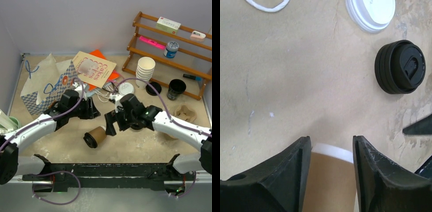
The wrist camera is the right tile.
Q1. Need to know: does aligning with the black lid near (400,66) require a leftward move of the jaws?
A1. no

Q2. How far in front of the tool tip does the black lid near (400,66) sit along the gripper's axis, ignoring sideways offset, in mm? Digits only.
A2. 159

